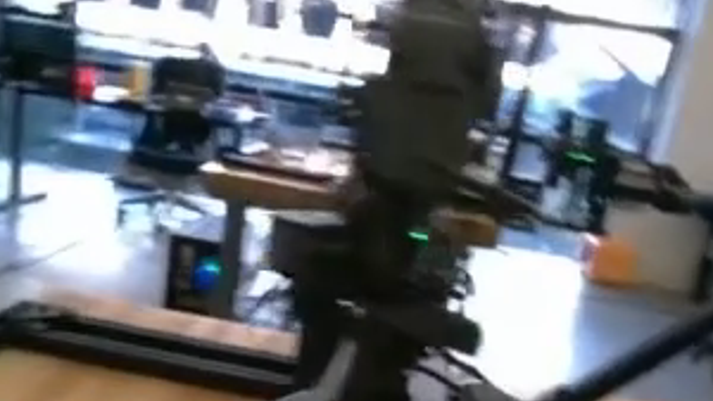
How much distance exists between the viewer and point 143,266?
3.672 metres

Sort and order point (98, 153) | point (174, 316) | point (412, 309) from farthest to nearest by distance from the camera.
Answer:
point (98, 153)
point (174, 316)
point (412, 309)

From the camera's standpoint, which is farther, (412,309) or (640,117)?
(640,117)

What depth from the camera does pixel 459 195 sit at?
47.2 cm

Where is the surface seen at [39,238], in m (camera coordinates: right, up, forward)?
(-1.618, -0.194, 3.842)

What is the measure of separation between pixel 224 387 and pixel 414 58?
36.9 cm

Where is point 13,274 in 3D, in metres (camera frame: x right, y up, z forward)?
(-1.507, -0.322, 3.283)

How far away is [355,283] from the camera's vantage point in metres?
0.490

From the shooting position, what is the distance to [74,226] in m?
4.220

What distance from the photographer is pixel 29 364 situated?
68.1 cm

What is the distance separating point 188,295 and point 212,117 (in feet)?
4.626

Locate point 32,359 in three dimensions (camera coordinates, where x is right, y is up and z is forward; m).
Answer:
(-0.301, -0.147, 0.687)

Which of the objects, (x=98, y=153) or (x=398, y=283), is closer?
(x=398, y=283)

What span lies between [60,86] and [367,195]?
4114mm

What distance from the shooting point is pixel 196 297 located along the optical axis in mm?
2632

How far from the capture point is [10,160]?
4481mm

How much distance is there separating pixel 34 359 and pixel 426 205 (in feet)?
1.391

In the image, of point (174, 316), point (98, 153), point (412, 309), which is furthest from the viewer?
point (98, 153)

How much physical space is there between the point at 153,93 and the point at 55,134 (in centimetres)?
94.9

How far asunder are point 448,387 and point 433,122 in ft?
1.185

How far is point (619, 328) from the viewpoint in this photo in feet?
12.441

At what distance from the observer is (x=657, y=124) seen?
4.658m
